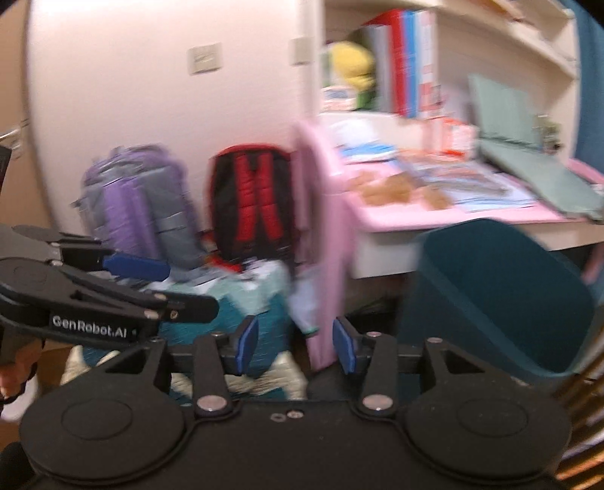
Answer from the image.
the depth at the surface at x=390, y=300?
Roughly 90.2 centimetres

the depth at the surface at x=423, y=46?
Roughly 47.7 centimetres

Please tell me whether the surface at x=442, y=357 or the surface at x=290, y=155 is farther from the camera.
The surface at x=290, y=155

Tell me how far into the scene the surface at x=460, y=206 sits, measured from the camera.
Roughly 36.1 centimetres

the depth at the surface at x=96, y=167?
Roughly 58.7 centimetres

